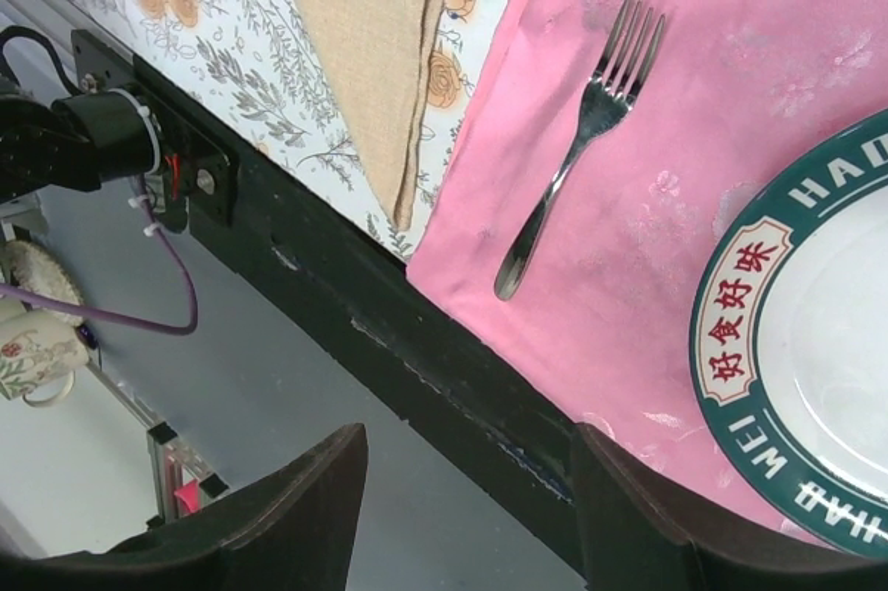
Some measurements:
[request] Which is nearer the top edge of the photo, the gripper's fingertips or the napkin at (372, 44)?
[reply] The napkin at (372, 44)
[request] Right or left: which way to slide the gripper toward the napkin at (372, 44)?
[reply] Left
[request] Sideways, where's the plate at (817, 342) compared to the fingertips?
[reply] Right 147 millimetres
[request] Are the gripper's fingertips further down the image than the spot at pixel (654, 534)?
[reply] No
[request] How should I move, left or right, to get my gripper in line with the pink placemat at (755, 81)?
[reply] Right
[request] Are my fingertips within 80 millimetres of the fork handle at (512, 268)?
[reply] No
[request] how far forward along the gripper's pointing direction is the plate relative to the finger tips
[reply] Roughly 81 millimetres
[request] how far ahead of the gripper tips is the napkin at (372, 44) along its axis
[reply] Roughly 247 millimetres
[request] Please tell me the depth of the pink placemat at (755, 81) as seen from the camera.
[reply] Roughly 213 millimetres
